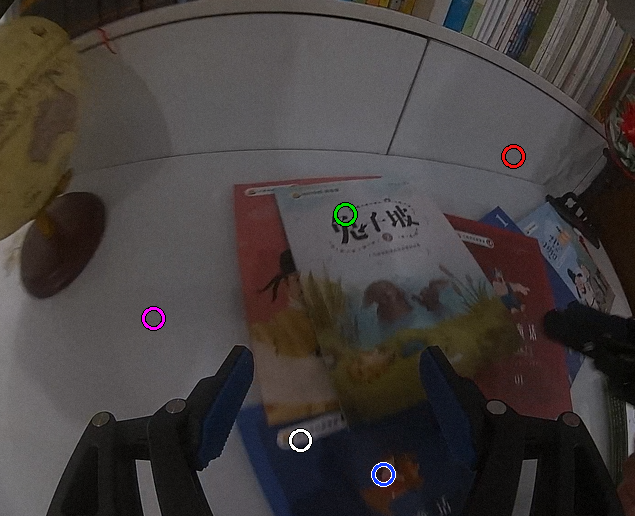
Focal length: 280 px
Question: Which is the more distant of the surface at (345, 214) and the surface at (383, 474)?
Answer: The farther one is the surface at (345, 214).

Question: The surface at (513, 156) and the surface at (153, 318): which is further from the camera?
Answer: Probably the surface at (513, 156).

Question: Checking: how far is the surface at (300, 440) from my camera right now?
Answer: 15.9 cm from the camera.

